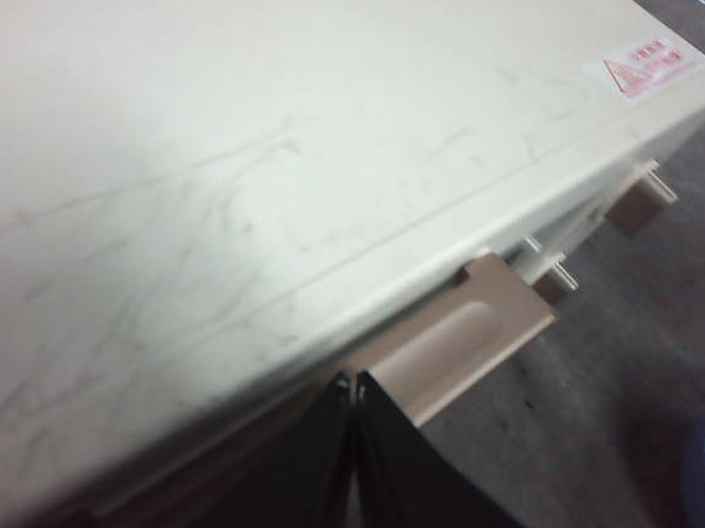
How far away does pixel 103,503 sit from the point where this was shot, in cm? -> About 10.5 centimeters from the camera.
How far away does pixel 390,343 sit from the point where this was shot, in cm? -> Roughly 13.6 centimeters.
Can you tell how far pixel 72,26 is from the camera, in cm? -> Its depth is about 15.0 centimeters.
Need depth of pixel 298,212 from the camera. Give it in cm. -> It's 13.3 centimeters away.
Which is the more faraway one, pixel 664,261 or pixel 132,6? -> That's pixel 664,261.
